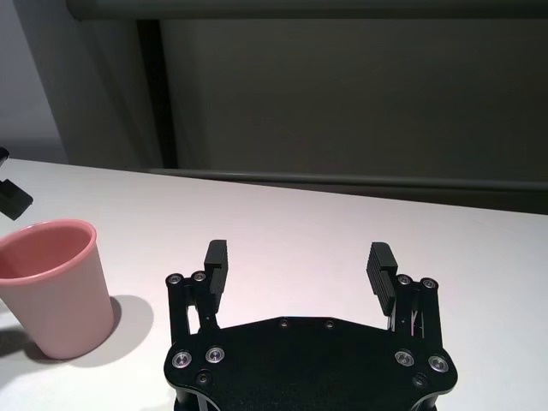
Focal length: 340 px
1. closer to camera: the spot at <218, 199> or the cup at <54, 287>?
A: the cup at <54, 287> B: the spot at <218, 199>
A
2. Please tell me the depth of the spot at <327, 300> as seen from the camera.
A: 5.4 inches B: 2.5 inches C: 11.5 inches D: 1.2 inches
C
3. I'd like the distance from the camera to the spot at <509, 104>.
A: 11.6 inches B: 32.5 inches C: 54.3 inches D: 19.4 inches
B
4. Measure the straight-line distance from the cup at <54, 287> to the spot at <124, 22>.
A: 19.9 inches B: 31.1 inches C: 48.7 inches D: 12.7 inches
B
5. Give me the depth of the spot at <67, 74>.
A: 24.0 inches B: 43.7 inches C: 144.8 inches D: 79.5 inches
A
6. Please report the distance between the lens and the spot at <124, 22>.
A: 20.8 inches B: 31.1 inches C: 13.9 inches
B
7. Farther one, the spot at <59, 105> or the spot at <191, 175>?
A: the spot at <191, 175> B: the spot at <59, 105>
A
